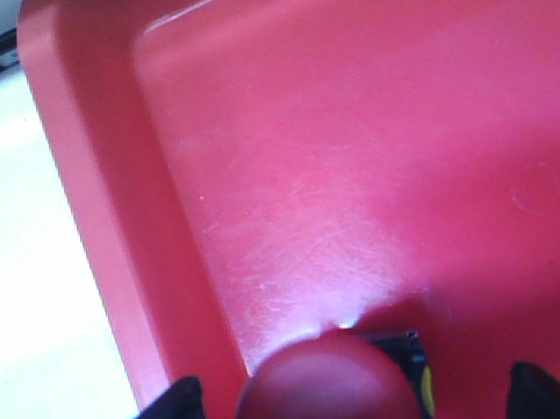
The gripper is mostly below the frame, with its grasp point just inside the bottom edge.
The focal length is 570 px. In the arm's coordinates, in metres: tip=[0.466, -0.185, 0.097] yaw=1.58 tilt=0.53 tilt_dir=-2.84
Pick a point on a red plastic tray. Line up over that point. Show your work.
Red plastic tray: pixel (485, 173)
Where the gripper would land: (361, 415)
Error right in the image: about 0.032 m
Error up in the image: about 0.064 m
Image right, in the arm's axes = (cos(yaw), sin(yaw)) = (cos(1.58), sin(1.58)) = (-0.009, 1.000)
Image up, in the arm's axes = (-sin(yaw), cos(yaw)) = (-1.000, -0.009)
Move = error right * image right + error up * image up = 0.032 * (-0.009, 1.000) + 0.064 * (-1.000, -0.009) = (-0.064, 0.031) m
Target = tip + move = (0.466, -0.185) + (-0.064, 0.031) = (0.402, -0.154) m
Distance to move = sqrt((-0.064)^2 + 0.031^2) = 0.071 m
Already lined up (within 0.02 m)? 0.071 >= 0.02, so no
